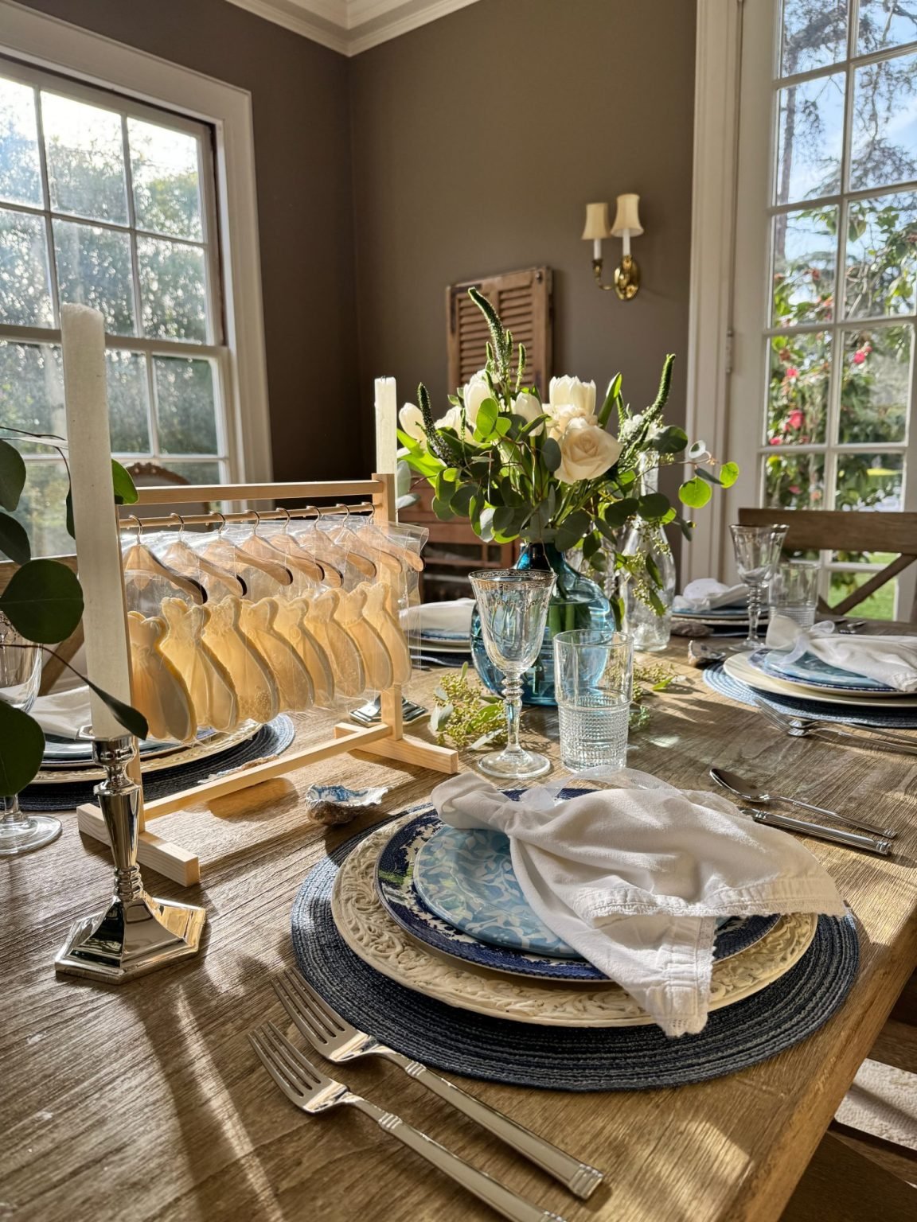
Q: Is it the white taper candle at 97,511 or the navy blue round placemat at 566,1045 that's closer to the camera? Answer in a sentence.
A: Depth-wise, of the white taper candle at 97,511 and the navy blue round placemat at 566,1045, the nearer is the navy blue round placemat.
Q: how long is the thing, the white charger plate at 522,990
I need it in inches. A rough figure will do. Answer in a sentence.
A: At full length, the white charger plate at 522,990 measures close to 11 in.
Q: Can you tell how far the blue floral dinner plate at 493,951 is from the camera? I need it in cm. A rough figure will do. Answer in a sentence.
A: The distance from the camera to the blue floral dinner plate at 493,951 is 73 cm.
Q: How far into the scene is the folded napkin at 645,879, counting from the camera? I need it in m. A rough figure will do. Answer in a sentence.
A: The folded napkin at 645,879 is at a depth of 0.78 m.
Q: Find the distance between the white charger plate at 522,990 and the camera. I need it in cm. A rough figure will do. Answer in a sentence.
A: Looking through the camera, the white charger plate at 522,990 is about 71 cm away.
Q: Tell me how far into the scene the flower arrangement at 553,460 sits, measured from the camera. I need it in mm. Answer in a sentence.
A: Looking through the camera, the flower arrangement at 553,460 is about 1244 mm away.
